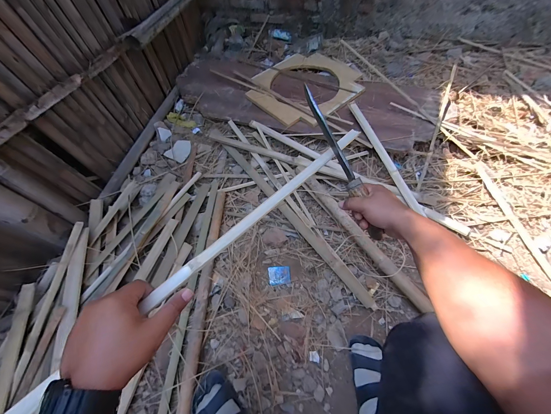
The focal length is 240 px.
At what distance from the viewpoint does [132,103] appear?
3.258 ft

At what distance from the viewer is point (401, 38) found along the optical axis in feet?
4.506

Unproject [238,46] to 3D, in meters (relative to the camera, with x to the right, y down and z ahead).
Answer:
(-0.213, -0.928, 1.395)

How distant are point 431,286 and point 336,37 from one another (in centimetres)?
153.8

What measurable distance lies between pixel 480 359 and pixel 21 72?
1101 mm

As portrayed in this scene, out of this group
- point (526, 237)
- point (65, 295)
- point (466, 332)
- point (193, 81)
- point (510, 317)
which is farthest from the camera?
point (193, 81)

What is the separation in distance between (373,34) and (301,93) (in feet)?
2.261

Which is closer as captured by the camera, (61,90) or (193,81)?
(61,90)

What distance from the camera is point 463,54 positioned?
128.0 centimetres

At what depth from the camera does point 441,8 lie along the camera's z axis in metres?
1.230

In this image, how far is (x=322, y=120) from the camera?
18.37 inches

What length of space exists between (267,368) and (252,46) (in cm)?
155.7

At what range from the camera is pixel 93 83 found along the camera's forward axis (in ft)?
2.689

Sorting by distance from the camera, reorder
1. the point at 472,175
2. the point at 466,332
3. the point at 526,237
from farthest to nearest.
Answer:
the point at 472,175, the point at 526,237, the point at 466,332

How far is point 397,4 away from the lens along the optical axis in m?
1.280

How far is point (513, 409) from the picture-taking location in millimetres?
229

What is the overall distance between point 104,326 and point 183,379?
0.503 meters

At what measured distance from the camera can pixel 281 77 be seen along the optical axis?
1.213 meters

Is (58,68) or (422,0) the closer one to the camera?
(58,68)

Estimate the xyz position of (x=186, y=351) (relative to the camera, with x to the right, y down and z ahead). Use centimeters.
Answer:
(-24.2, 39.4, 65.7)

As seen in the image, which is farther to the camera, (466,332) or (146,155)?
(146,155)

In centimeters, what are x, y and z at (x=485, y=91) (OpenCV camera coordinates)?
(97.4, -53.4, 111.6)

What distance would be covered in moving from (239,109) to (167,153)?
38.5 cm
